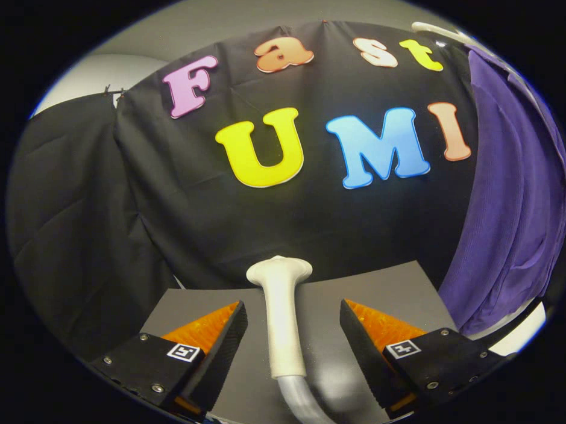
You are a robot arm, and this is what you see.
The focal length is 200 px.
In this image, is the surface at (395, 166) over 40 centimeters away from the camera? Answer: Yes.
Which object, the surface at (195, 101) or the grey table @ (381, 286), has more distance to the camera? Answer: The surface at (195, 101).
In three-dimensional space, how far apart are the grey table @ (381, 286) and the surface at (265, 202)? (Unit: centimeters) Answer: ~54.0 centimeters.
If I'm looking through this camera, how far away is the surface at (336, 104)? (Unit: centimeters) Answer: ~58.3 centimeters.
Guess how far the surface at (265, 202) is from the lens. (Unit: centimeters) Answer: ~72.0 centimeters.
distance camera the surface at (262, 100)
(Unit: centimeters) Answer: ~61.0 centimeters.
What distance is the surface at (437, 257) from the camera at? (Unit: centimeters) Answer: ~66.8 centimeters.
